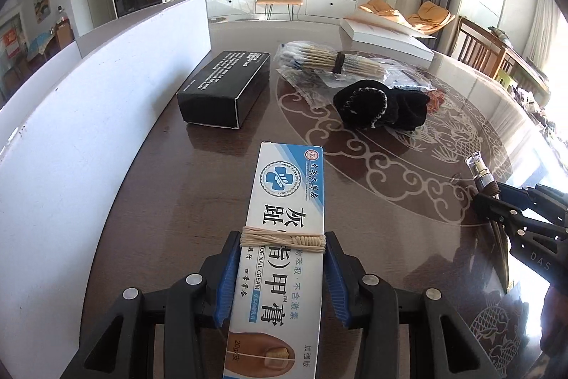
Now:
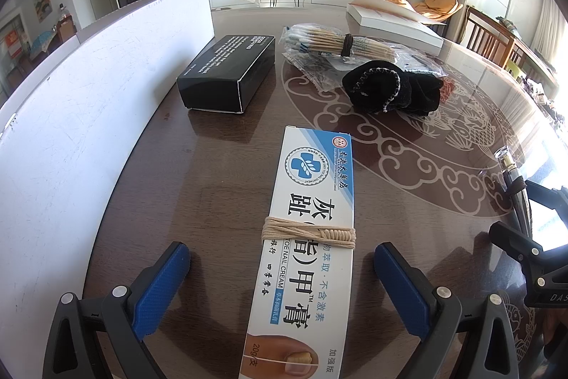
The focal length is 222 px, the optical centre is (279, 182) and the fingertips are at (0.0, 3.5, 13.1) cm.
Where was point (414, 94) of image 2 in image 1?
[401, 111]
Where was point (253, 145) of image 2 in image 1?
[249, 159]
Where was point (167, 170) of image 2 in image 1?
[167, 181]
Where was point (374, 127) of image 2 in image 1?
[362, 142]
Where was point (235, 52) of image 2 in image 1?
[232, 69]
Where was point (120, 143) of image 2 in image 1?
[122, 154]
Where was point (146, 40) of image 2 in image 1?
[148, 54]
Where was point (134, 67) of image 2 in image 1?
[137, 80]
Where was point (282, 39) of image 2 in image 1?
[276, 57]
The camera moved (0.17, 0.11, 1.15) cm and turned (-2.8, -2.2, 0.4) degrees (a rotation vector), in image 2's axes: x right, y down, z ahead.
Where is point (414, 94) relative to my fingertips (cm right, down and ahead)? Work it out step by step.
In image 1: (401, 111)
Lens distortion: too large to triangulate
Depth ~ 15.5 cm
Right of the camera ~ 11.7 cm
Down from the camera ~ -7.7 cm
Offset = (right, down, depth) - fingertips = (11.7, -7.7, 15.5) - (0.0, 3.5, 13.1) = (11.7, -11.2, 2.4) cm
If I closed now, would that point be between the fingertips? no
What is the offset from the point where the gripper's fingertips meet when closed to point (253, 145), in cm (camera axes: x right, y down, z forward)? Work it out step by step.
In image 1: (249, 159)
Lens distortion: small
Without the rotation = (249, 159) rotated by (2.8, 2.2, -0.4) degrees = (257, 148)
Shift in x = 257 - 253 = 4 px, too small to triangulate
Depth ~ 16.1 cm
Right of the camera = (x - centre x) * depth / focal length = (253 - 279) * 16.1 / 222 = -1.9 cm
Down from the camera = (y - centre y) * depth / focal length = (145 - 182) * 16.1 / 222 = -2.7 cm
Offset = (right, down, depth) - fingertips = (-1.9, -2.7, 16.1) - (0.0, 3.5, 13.1) = (-1.9, -6.2, 3.0) cm
If I closed now, would that point be between the fingertips? no
